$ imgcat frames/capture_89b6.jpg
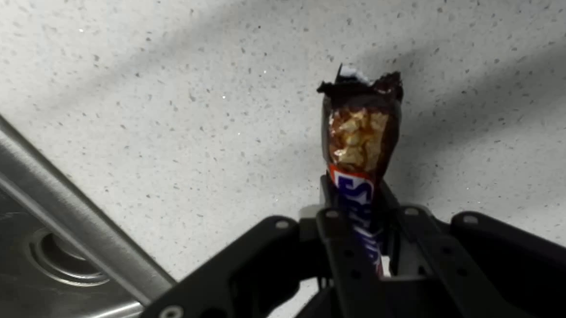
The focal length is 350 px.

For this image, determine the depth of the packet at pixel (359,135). 139 millimeters
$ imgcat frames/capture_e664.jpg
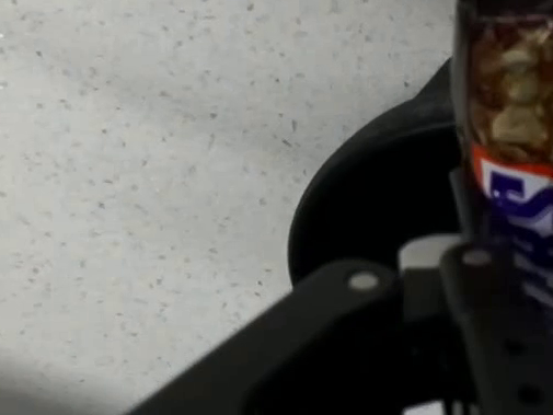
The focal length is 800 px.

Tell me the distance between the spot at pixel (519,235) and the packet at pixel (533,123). 23 millimeters
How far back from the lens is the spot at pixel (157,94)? 295 millimeters
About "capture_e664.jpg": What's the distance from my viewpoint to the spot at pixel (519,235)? 149 millimeters
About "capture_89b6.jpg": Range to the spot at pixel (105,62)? 191 millimeters
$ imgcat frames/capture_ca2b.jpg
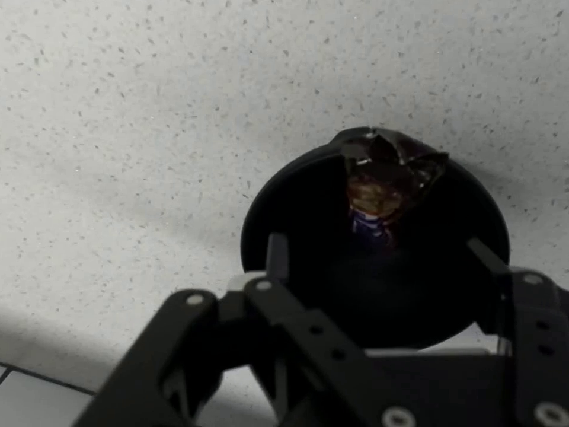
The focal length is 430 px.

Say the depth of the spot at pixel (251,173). 255 millimeters
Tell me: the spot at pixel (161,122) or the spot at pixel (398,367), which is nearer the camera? The spot at pixel (398,367)
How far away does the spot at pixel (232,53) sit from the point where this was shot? 218 millimeters
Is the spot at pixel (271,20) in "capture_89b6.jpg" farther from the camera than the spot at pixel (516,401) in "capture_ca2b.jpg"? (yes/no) Yes
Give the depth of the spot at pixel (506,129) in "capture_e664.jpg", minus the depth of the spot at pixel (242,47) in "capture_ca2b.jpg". -76 millimeters
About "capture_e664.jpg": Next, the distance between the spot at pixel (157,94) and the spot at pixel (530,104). 183 millimeters
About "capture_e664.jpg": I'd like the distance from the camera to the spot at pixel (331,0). 255 millimeters
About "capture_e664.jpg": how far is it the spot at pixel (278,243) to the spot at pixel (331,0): 114 millimeters
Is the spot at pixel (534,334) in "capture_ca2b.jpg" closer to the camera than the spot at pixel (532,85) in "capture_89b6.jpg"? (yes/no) Yes
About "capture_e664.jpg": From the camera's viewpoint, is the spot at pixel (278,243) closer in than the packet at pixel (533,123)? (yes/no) No
